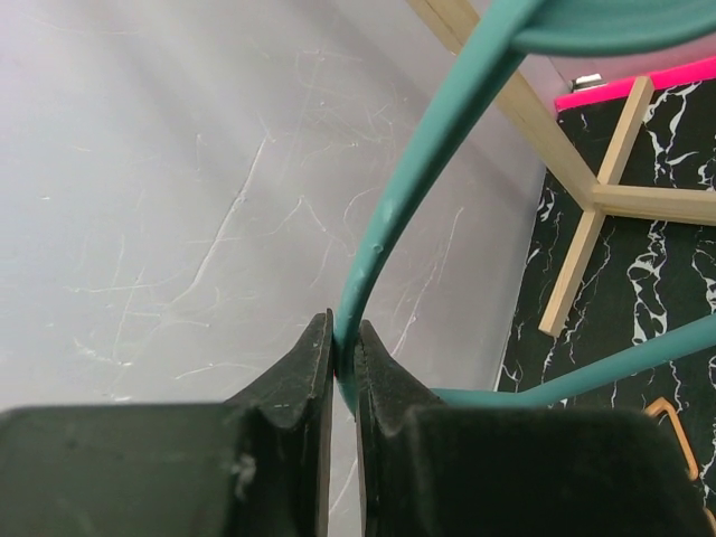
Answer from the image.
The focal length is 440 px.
I'm wondering how far the spot at pixel (288, 73) is from the spot at pixel (586, 298). Measure in mm.
Just about 336 millimeters.

distance camera the spot at pixel (553, 198)
Measure in mm.
I'd estimate 476 millimeters.

How distant is the spot at pixel (553, 198) from the spot at pixel (526, 281)? Measure in mm.
Close to 97 millimeters.

Work out how far the spot at pixel (295, 101) is from the spot at pixel (480, 218). Measure in mm.
Estimated: 231 millimeters.

At what distance from the camera does the spot at pixel (113, 165) appear? Measure in mm.
Its depth is about 228 millimeters.

From this vantage point, how far off is the spot at pixel (288, 73)? Measure in mm.
The depth is 285 millimeters.

Check which of the spot at pixel (295, 101) and the spot at pixel (526, 281) is farther from the camera.
The spot at pixel (526, 281) is the farther one.

